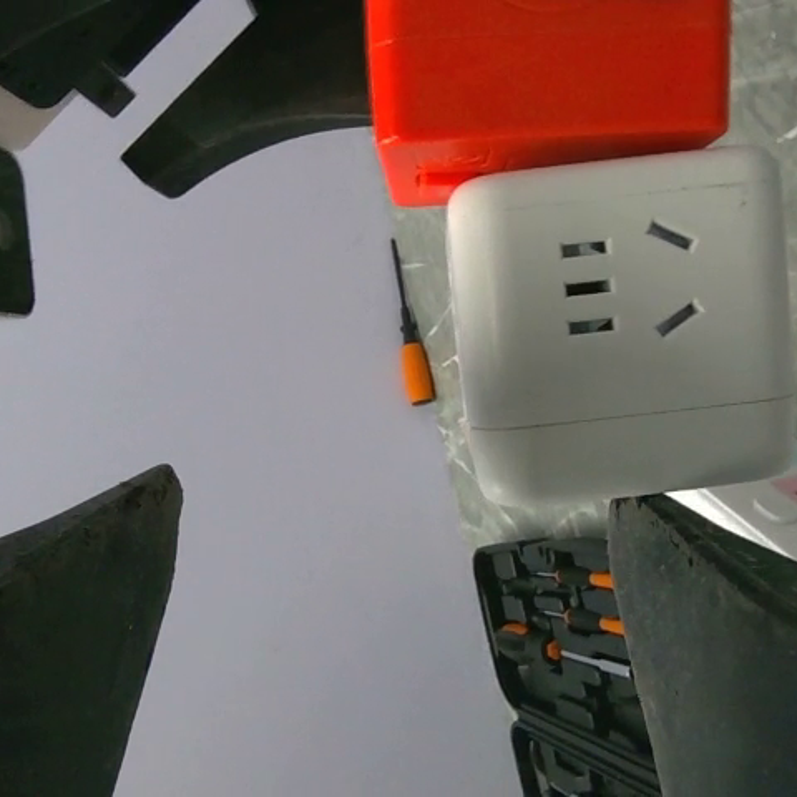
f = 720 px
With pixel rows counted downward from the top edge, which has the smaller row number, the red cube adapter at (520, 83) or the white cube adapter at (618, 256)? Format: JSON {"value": "the red cube adapter"}
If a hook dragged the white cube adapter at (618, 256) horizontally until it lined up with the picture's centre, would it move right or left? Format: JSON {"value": "left"}
